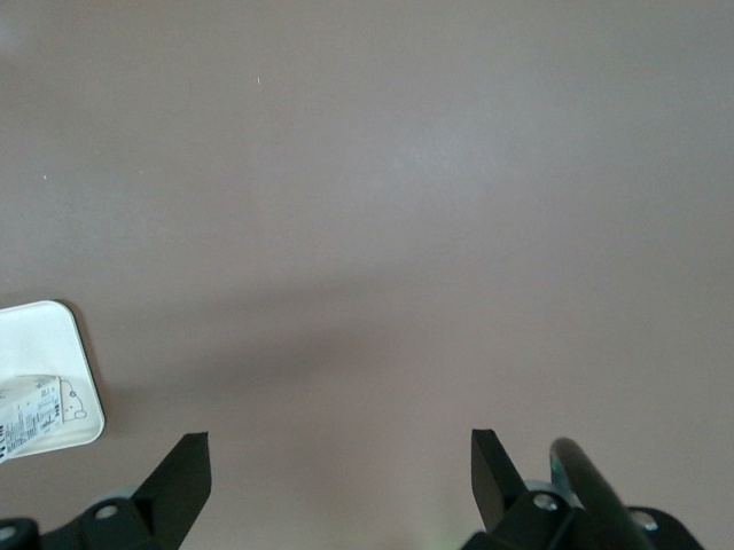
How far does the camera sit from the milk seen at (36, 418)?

23.6 inches

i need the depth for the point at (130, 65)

23.1 inches

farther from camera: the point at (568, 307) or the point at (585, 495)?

the point at (568, 307)

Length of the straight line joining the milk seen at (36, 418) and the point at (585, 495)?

28.4 inches

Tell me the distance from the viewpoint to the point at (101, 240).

24.5 inches

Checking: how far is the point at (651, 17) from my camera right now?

22.5 inches

